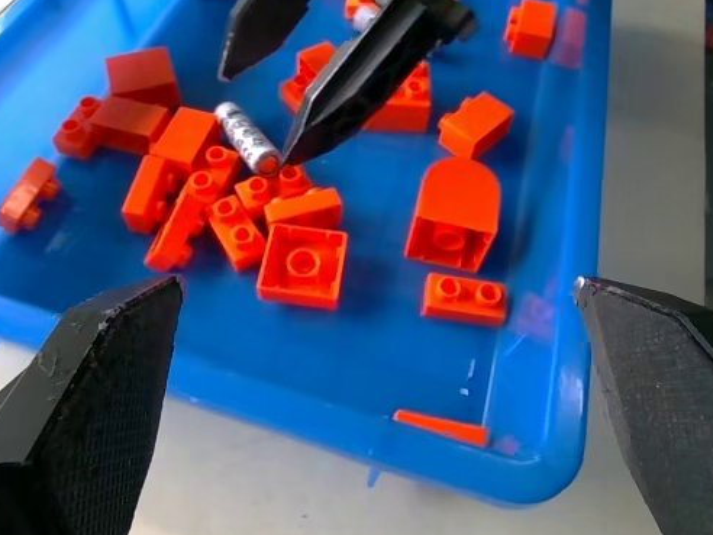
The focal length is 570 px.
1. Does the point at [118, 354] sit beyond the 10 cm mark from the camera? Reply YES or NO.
NO
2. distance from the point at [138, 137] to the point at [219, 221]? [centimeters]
5.7 cm
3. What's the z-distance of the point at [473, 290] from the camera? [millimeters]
217 mm
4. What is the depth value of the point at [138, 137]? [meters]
0.240 m
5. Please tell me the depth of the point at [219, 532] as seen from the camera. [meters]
0.179 m
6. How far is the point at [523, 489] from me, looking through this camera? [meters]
0.137 m
